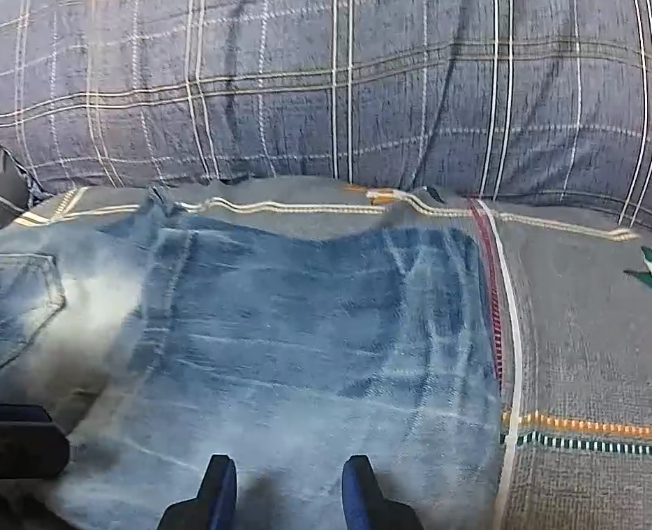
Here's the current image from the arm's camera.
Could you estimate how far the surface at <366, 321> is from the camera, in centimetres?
~16.8cm.
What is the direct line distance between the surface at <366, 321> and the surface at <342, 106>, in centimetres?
~23.4cm.
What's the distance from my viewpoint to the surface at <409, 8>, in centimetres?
~30.5cm.
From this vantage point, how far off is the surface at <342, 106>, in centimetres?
~34.2cm.
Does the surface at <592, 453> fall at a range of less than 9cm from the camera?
No.
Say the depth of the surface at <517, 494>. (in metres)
~0.116m.
